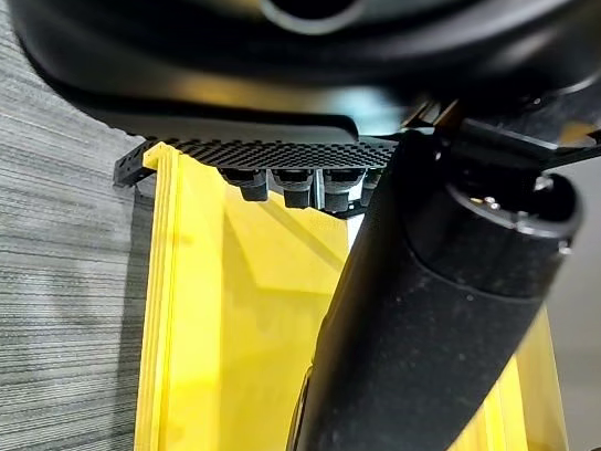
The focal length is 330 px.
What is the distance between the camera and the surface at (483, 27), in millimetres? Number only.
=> 45
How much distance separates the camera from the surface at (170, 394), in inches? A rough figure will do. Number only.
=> 19
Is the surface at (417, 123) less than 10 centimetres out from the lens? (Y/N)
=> Y.
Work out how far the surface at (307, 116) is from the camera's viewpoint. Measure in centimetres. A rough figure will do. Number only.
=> 6
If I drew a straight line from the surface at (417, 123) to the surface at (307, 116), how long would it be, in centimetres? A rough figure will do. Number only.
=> 2
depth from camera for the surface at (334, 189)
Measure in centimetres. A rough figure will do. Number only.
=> 16
